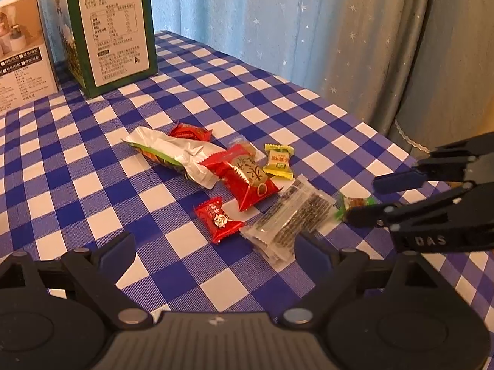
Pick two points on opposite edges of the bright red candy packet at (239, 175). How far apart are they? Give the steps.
True span ≈ 5.7 cm
Edge pixels: (220, 152), (260, 200)
Apparent span = √((260 - 220)² + (200 - 152)²) = 62 px
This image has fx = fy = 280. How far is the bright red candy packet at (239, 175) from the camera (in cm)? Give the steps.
Depth = focal length · true span / apparent span = 280 · 5.7 / 62 = 25.7 cm
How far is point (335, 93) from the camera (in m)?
1.105
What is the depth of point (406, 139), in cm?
100.1
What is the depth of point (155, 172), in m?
0.285
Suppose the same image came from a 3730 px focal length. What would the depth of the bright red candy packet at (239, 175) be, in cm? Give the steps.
Depth = focal length · true span / apparent span = 3730 · 5.7 / 62 = 342.9 cm
